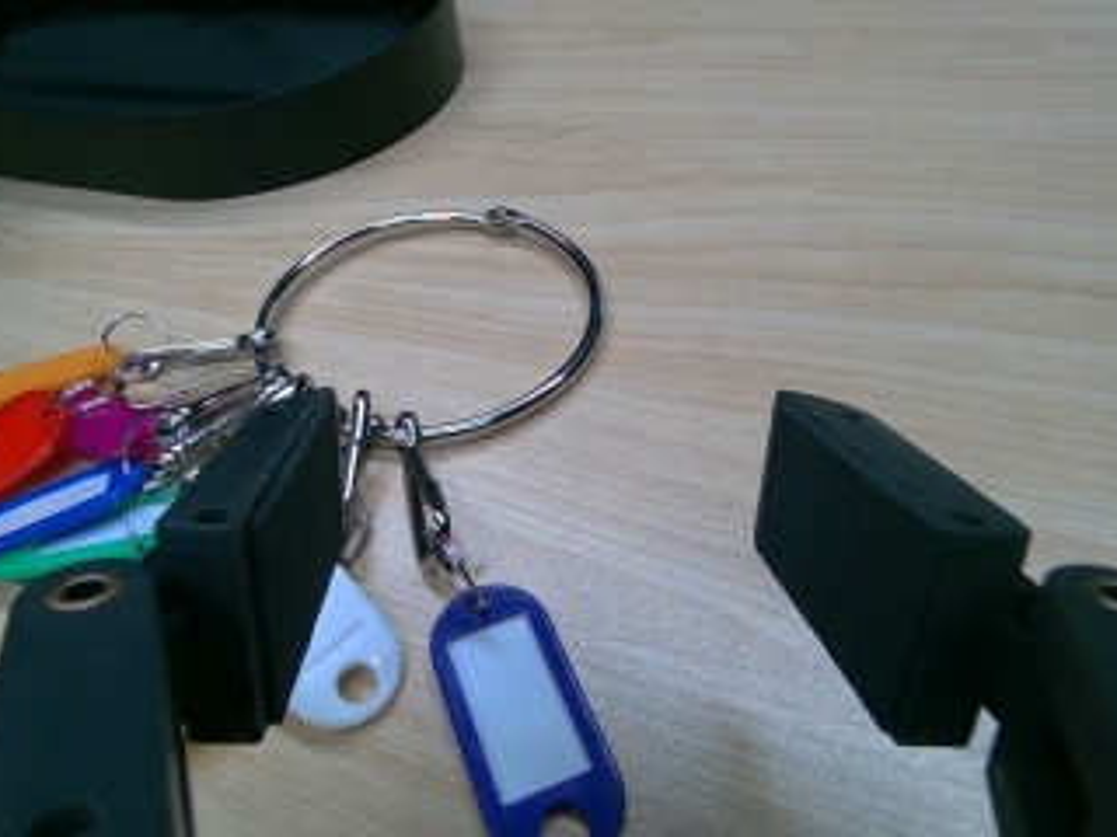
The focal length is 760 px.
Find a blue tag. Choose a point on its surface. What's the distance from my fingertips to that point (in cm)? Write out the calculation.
Where the fingertips would meet: pixel (550, 462), depth ≈ 11.2 cm
Blue tag: pixel (535, 751), depth ≈ 11.7 cm
Forward = object depth − fingertip depth = 11.7 − 11.2 = 0.5 cm
Right of the fingertips ≈ -0.2 cm
Down from the fingertips ≈ 4.5 cm
Straight-line distance = √(forward² + right² + down²) = √(0.5² + (-0.2)² + 4.5²) = 4.5 cm
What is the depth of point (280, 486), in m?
0.078
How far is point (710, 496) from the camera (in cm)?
14.7
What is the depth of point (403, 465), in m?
0.157
